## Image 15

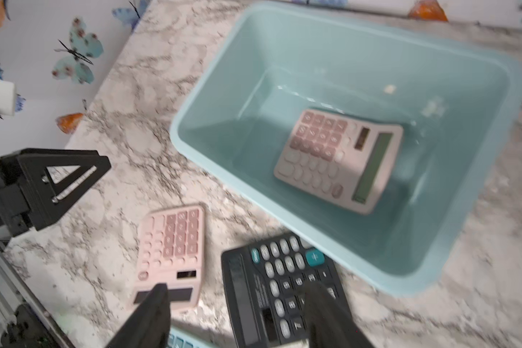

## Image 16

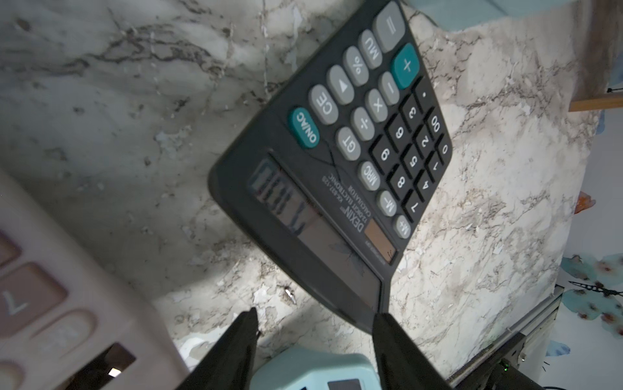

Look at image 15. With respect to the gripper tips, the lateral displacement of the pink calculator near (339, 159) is 14.9 cm to the right.
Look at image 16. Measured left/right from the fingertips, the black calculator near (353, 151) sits 1.8 cm to the right.
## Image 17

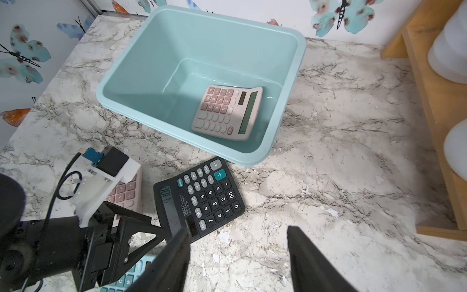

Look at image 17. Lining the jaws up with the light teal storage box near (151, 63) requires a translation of 16.7 cm to the left and 7.8 cm up.
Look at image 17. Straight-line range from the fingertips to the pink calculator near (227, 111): 28.7 cm.
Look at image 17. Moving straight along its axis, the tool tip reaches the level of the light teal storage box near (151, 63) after 29.5 cm.
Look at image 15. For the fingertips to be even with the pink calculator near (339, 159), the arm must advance 24.3 cm.
